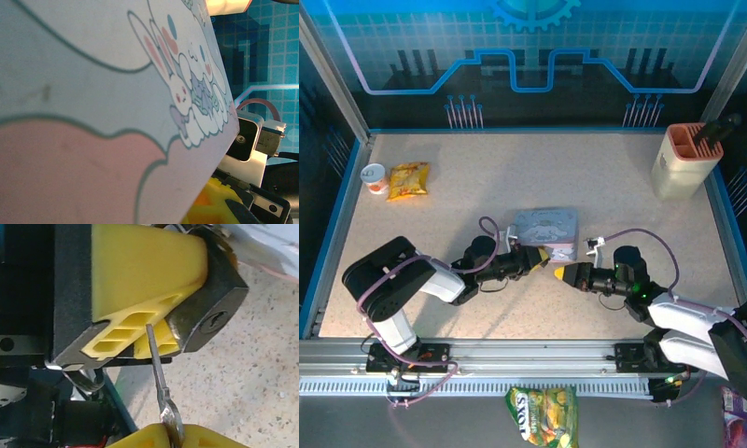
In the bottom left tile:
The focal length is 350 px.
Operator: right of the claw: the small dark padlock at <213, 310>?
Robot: yes
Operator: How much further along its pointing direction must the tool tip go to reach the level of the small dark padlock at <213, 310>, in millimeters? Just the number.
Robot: 28
